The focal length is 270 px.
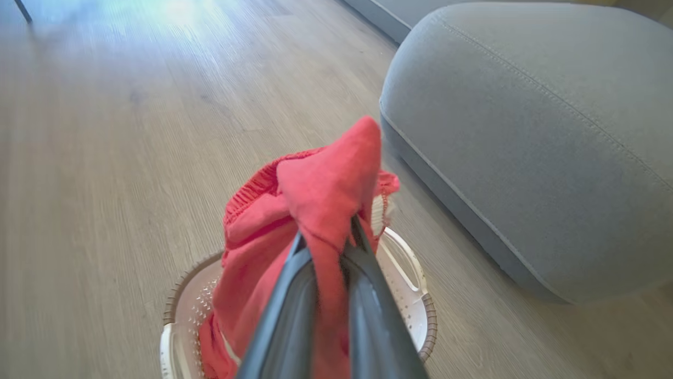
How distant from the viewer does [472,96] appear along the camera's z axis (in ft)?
1.399

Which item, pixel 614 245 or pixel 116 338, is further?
pixel 116 338

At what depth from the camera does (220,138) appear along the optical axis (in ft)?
2.138

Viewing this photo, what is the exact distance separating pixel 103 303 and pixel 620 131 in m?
0.776

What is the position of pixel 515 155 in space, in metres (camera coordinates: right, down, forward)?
(0.275, -0.052, 0.402)

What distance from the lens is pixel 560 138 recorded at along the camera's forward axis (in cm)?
35.1

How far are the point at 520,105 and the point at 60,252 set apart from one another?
30.95 inches

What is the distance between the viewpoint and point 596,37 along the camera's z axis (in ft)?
1.416

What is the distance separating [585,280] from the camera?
0.381 metres

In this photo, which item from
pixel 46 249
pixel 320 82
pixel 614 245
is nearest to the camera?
pixel 614 245

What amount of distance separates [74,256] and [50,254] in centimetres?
4.2

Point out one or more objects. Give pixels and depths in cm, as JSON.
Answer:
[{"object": "grey seat", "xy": [540, 143], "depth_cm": 37.1}]

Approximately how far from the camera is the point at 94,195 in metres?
0.518

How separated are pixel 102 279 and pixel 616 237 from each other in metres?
0.764

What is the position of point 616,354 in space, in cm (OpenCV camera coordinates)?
(55.2, 32.6, 49.9)

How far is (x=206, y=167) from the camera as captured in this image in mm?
598

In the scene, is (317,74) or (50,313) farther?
(317,74)

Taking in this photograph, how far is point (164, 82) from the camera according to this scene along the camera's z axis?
729 millimetres
